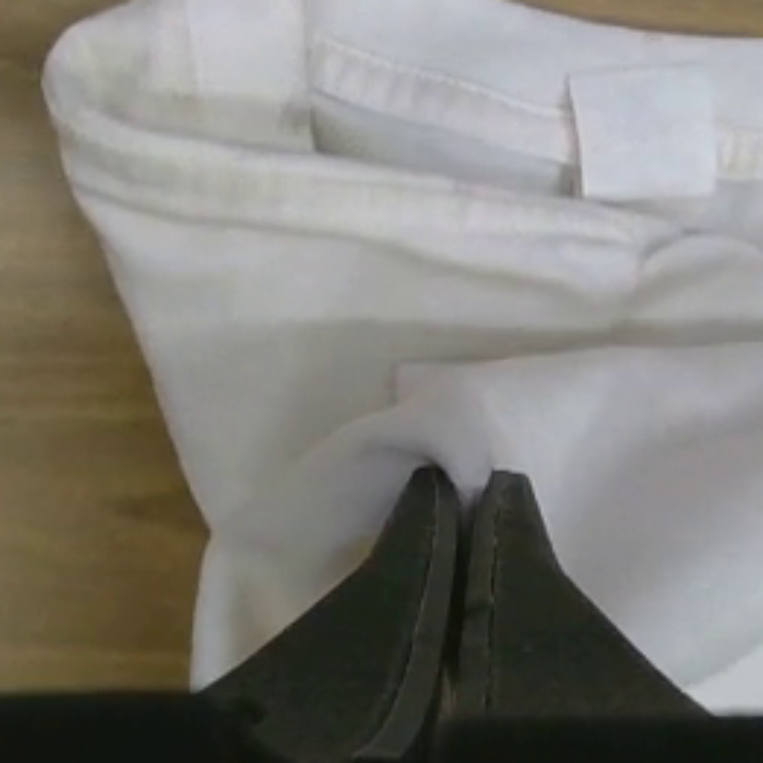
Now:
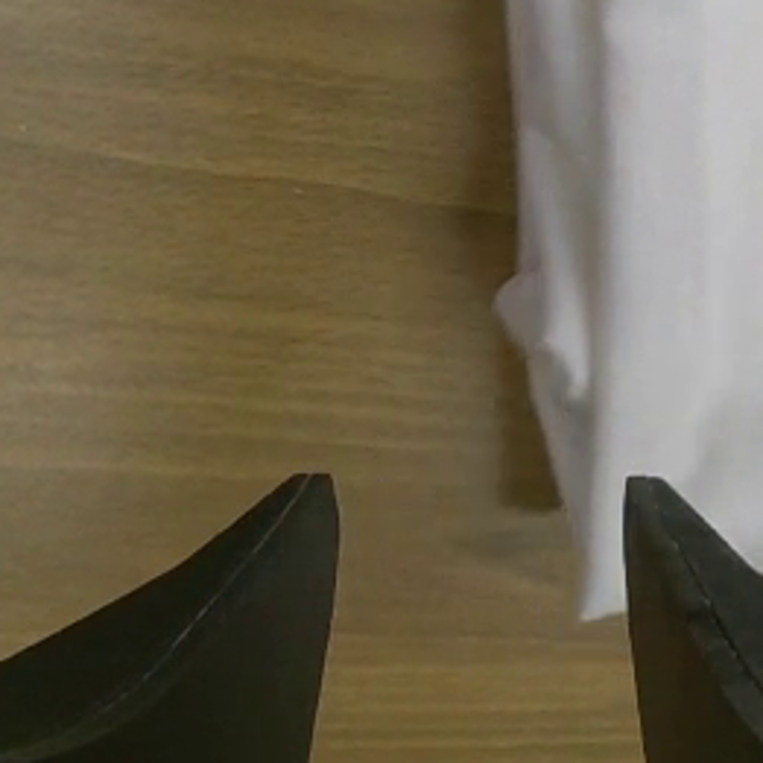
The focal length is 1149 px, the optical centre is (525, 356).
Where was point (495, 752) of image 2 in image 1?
out of view
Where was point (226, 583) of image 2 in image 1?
on the gripper
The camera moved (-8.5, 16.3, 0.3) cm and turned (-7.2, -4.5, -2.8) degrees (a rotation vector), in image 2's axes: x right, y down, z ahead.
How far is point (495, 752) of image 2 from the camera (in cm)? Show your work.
Same point in image 1: out of view, so can't triangulate
Estimated depth ~ 29.0 cm
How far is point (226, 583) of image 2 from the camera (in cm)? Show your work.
Same point in image 1: it moves with the camera, so can't triangulate
Estimated depth ~ 10.3 cm
